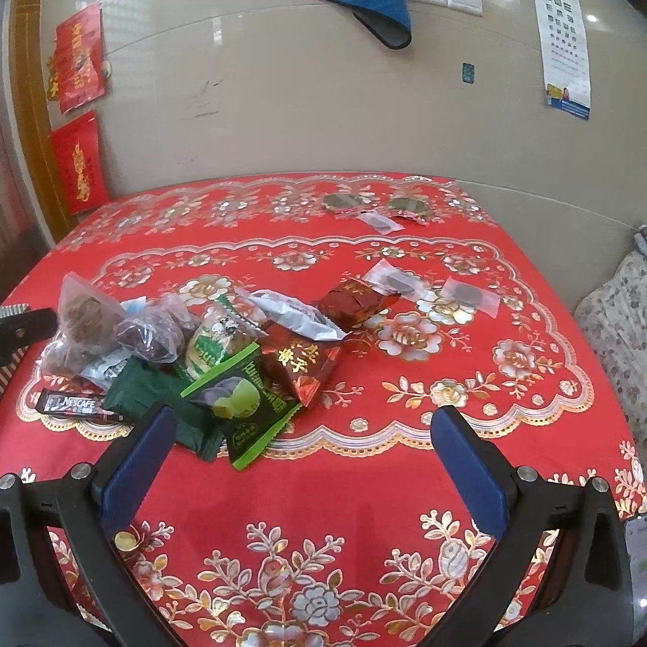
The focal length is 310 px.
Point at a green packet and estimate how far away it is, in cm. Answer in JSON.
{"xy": [231, 389], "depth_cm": 17.9}
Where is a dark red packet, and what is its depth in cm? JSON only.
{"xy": [300, 362], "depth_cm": 20.7}
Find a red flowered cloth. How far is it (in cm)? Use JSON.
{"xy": [347, 538], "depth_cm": 14.4}
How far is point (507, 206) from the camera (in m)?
0.603
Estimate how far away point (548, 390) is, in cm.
19.7
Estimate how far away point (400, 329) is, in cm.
26.0
